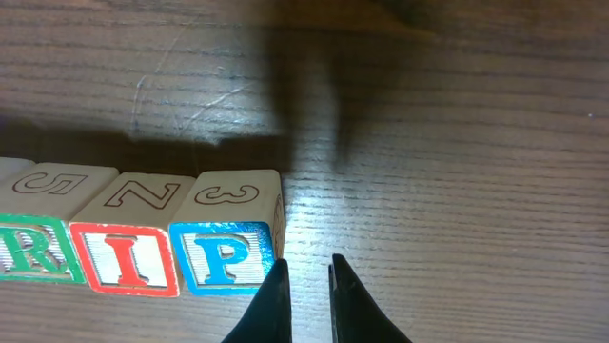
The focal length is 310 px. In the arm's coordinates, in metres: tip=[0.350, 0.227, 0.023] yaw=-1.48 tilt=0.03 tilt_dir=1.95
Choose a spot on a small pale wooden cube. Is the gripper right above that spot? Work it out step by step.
Small pale wooden cube: pixel (45, 193)
Going straight down, the gripper lands at: (303, 223)
Error right in the image ≈ -0.081 m
Error up in the image ≈ 0.023 m
Image right, in the arm's axes = (cos(yaw), sin(yaw)) = (cos(-1.48), sin(-1.48)) = (0.091, -0.996)
Image up, in the arm's axes = (-sin(yaw), cos(yaw)) = (0.996, 0.091)
Move = error right × image right + error up × image up = -0.081 × (0.091, -0.996) + 0.023 × (0.996, 0.091) = (0.016, 0.083) m
New position = tip + move = (0.350, 0.227) + (0.016, 0.083) = (0.366, 0.310) m
Distance to move = √(0.016² + 0.083²) = 0.085 m
Lined up (within 0.02 m)? 0.085 ≥ 0.02, so no
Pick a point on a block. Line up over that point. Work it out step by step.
Block: pixel (226, 228)
Going straight down, the gripper lands at: (303, 223)
Error right in the image ≈ -0.021 m
Error up in the image ≈ 0.020 m
Image right, in the arm's axes = (cos(yaw), sin(yaw)) = (cos(-1.48), sin(-1.48)) = (0.091, -0.996)
Image up, in the arm's axes = (-sin(yaw), cos(yaw)) = (0.996, 0.091)
Move = error right × image right + error up × image up = -0.021 × (0.091, -0.996) + 0.020 × (0.996, 0.091) = (0.018, 0.023) m
New position = tip + move = (0.350, 0.227) + (0.018, 0.023) = (0.368, 0.250) m
Distance to move = √(0.018² + 0.023²) = 0.029 m
Lined up before the move (within 0.02 m)? 0.029 ≥ 0.02, so no
